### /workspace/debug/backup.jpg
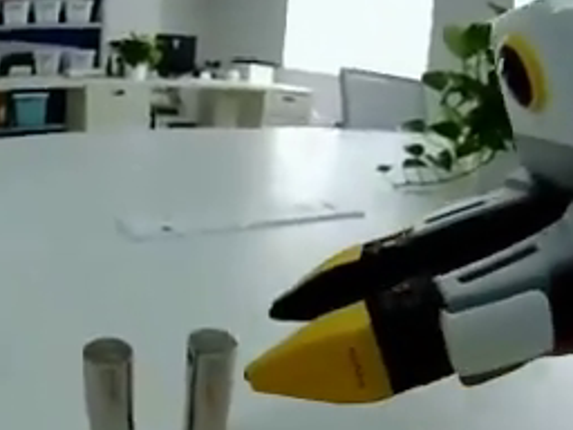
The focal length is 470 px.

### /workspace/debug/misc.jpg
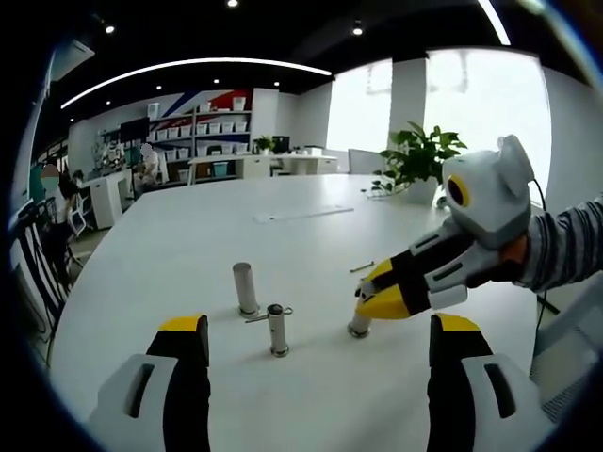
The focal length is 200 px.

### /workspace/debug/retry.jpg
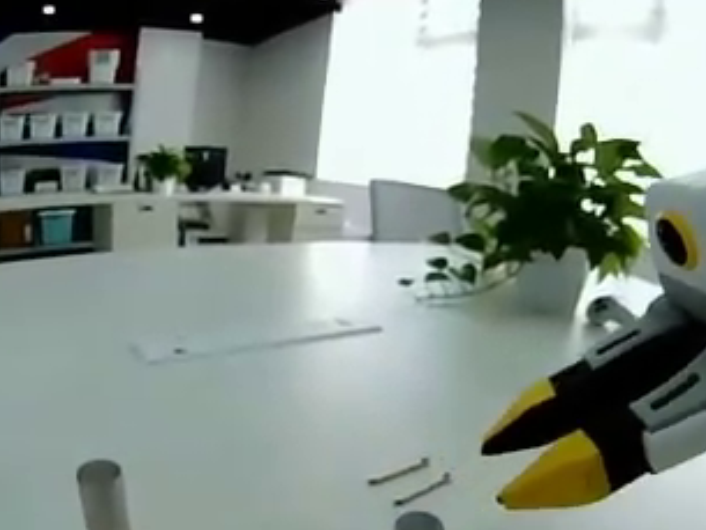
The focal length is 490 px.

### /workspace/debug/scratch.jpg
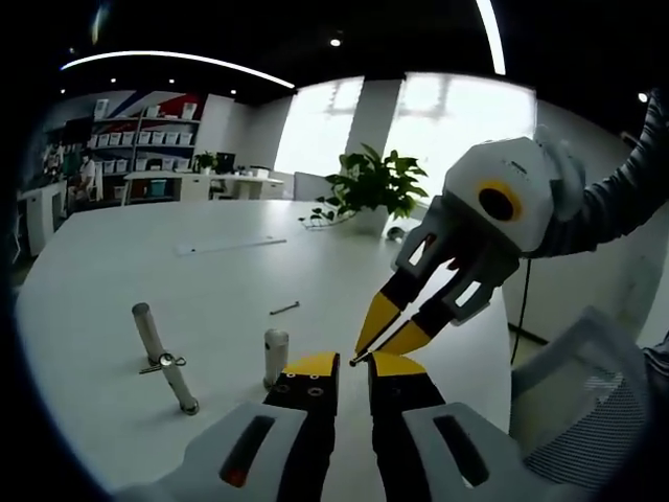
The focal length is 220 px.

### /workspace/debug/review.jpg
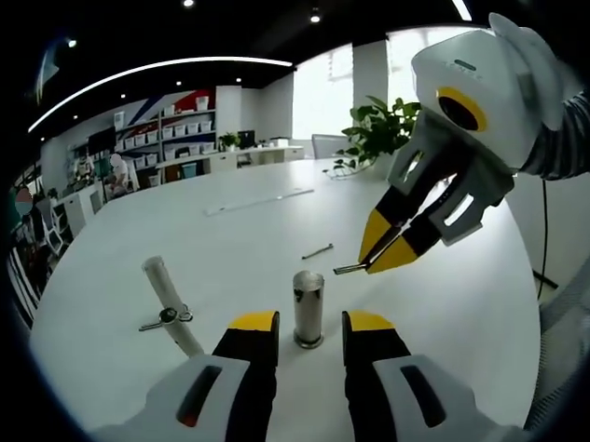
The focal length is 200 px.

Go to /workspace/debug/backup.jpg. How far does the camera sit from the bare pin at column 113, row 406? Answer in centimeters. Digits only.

16.3

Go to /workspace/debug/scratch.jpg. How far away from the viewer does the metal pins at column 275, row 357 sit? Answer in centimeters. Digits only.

15.3

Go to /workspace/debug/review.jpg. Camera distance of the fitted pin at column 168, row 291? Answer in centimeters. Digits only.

13.8

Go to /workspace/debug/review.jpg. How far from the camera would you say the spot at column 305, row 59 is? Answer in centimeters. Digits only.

352.1

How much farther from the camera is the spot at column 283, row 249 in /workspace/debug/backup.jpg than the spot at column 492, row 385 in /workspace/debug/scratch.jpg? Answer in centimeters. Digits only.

24.2

